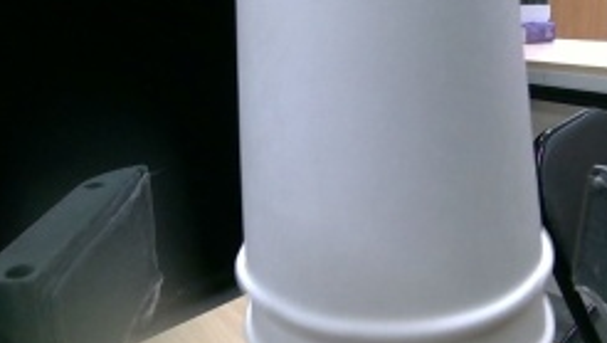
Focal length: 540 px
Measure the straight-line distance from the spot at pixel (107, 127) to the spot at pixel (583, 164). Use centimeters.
99.0
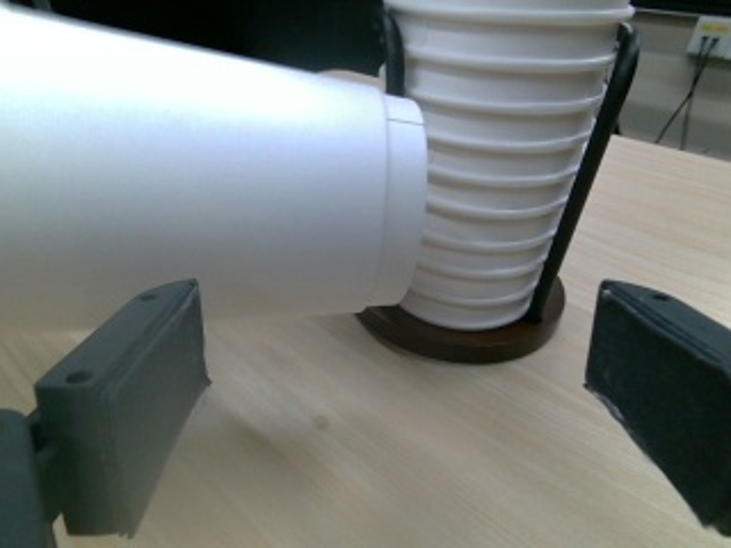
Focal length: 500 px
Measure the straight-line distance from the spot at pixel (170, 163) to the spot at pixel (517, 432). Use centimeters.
15.1
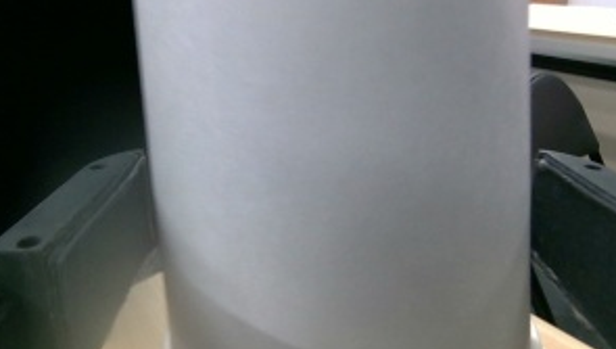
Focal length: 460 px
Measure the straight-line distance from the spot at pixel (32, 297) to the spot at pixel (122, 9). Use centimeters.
121.9
